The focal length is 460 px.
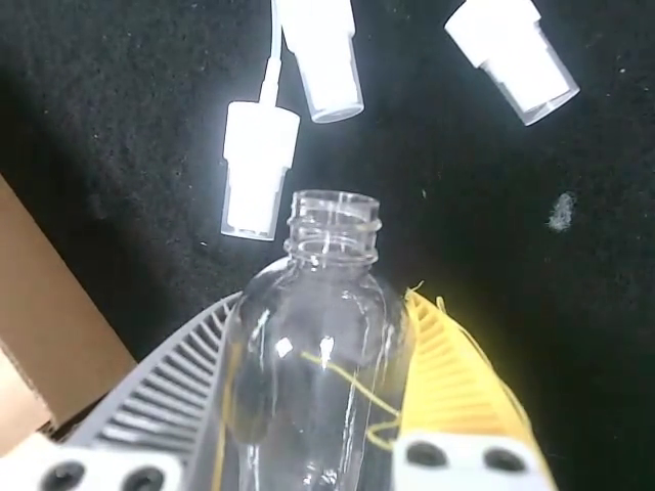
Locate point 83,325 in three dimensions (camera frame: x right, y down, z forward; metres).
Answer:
(-0.082, 0.031, 0.165)

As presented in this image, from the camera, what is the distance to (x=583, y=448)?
157 millimetres

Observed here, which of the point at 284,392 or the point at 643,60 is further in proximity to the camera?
the point at 643,60

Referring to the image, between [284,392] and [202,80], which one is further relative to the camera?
[202,80]

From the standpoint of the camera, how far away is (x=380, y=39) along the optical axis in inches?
6.59

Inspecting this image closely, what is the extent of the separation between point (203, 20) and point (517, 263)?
0.474 ft

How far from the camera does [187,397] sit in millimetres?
90

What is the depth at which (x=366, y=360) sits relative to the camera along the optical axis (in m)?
0.100

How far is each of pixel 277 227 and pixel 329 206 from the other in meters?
0.067

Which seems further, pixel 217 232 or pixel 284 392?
pixel 217 232

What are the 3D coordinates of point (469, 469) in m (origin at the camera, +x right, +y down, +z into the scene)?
(0.024, 0.035, 0.071)

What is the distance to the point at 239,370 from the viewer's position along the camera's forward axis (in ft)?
0.334

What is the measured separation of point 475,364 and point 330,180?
89mm

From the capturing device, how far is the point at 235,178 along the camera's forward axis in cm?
15.6

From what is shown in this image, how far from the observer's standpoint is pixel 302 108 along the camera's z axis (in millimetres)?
169

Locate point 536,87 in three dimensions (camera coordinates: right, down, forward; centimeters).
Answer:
(7.3, -5.0, 15.4)

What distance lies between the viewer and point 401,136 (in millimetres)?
165

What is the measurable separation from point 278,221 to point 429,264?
56 mm

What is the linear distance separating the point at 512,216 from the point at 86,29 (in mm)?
175

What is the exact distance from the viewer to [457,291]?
0.533 feet
